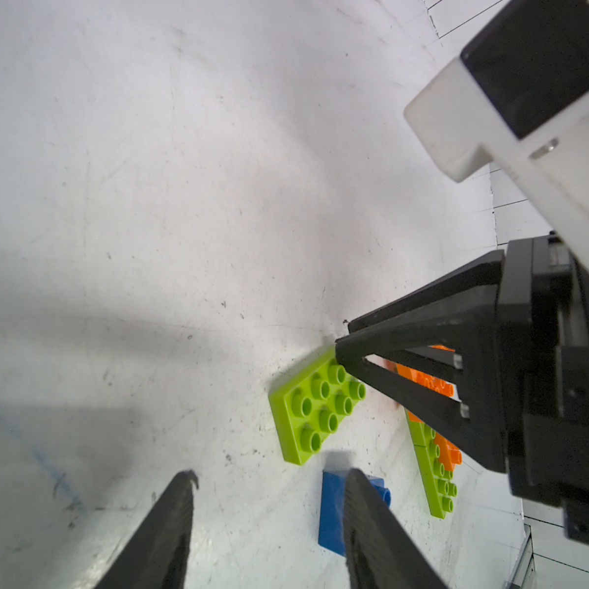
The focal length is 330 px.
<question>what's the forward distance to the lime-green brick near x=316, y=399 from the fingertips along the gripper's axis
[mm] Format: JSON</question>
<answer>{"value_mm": 60}</answer>
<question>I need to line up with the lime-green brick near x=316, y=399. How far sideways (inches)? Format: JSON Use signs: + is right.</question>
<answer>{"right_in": 1.3}</answer>
